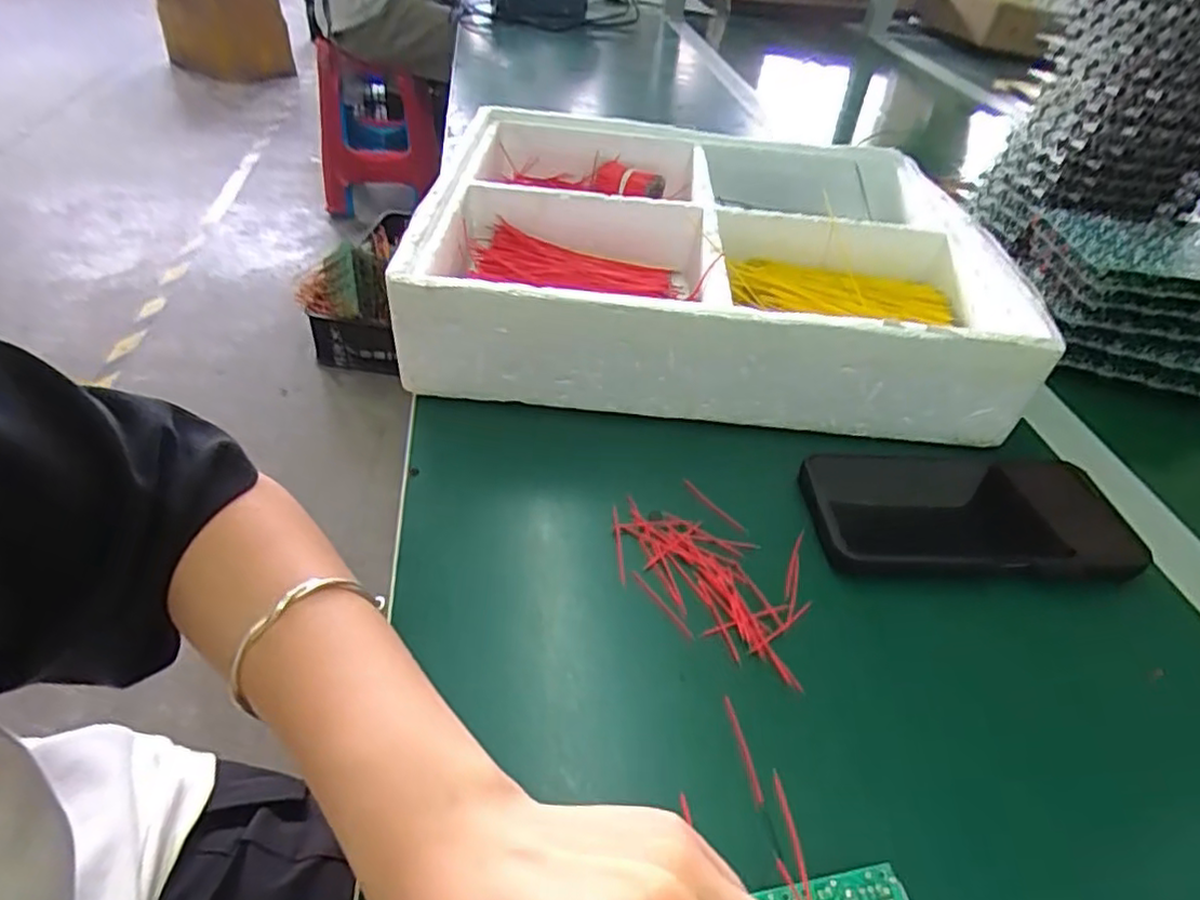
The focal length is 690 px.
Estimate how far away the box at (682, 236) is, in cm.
51.0
